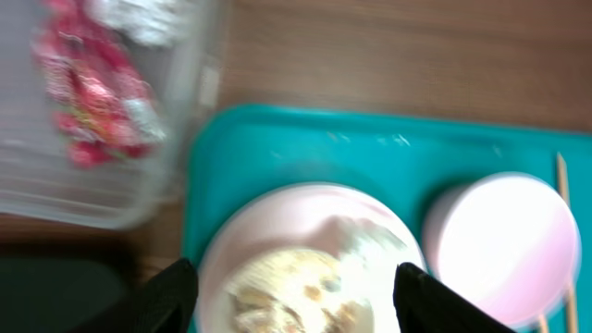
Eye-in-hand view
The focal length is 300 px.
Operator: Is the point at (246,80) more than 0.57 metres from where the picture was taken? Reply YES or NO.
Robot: NO
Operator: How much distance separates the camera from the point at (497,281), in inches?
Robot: 9.2 inches
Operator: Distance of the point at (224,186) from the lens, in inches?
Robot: 9.7 inches
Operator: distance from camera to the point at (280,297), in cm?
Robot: 23.2 centimetres
